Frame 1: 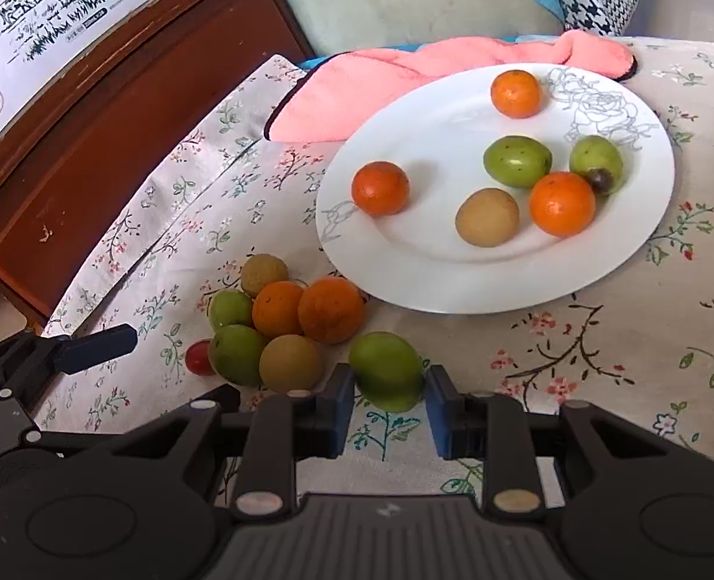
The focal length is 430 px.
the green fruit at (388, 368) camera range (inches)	5.5
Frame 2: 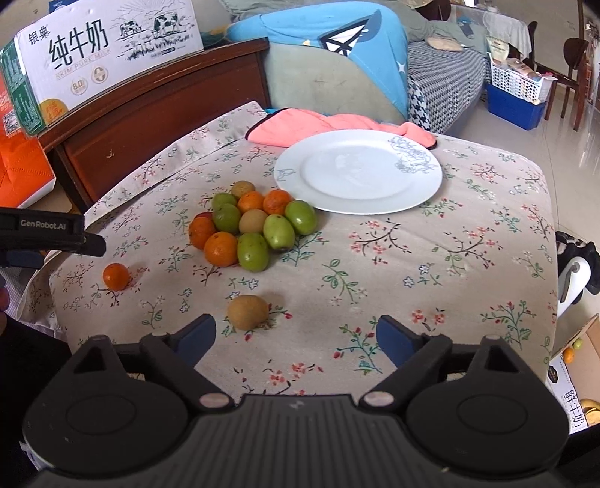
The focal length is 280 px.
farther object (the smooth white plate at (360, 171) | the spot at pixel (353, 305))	smooth white plate at (360, 171)
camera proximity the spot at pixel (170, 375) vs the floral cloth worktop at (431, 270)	spot at pixel (170, 375)
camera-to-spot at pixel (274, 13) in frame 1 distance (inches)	17.7
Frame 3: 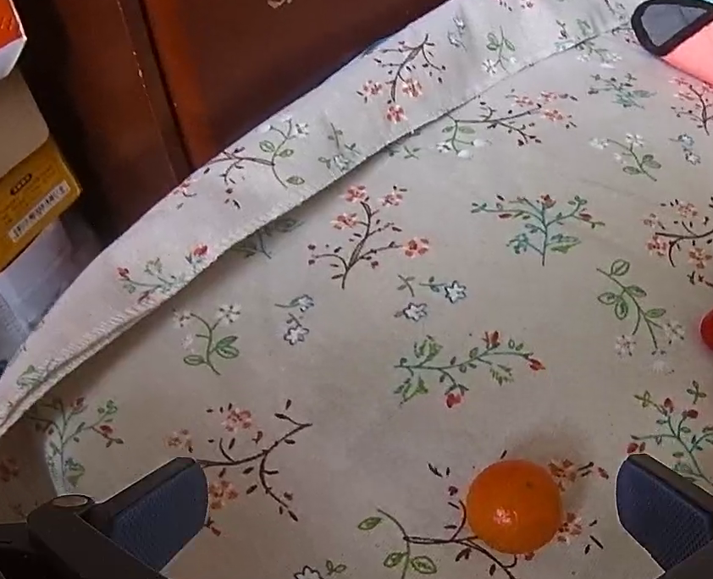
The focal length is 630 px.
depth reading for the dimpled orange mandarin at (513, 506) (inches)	6.8
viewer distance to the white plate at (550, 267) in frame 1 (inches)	6.7
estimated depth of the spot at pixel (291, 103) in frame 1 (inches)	13.4
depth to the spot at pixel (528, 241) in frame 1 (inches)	7.5
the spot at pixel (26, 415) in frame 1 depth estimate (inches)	5.9
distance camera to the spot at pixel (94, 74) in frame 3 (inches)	11.7
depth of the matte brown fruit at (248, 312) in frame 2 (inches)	7.7
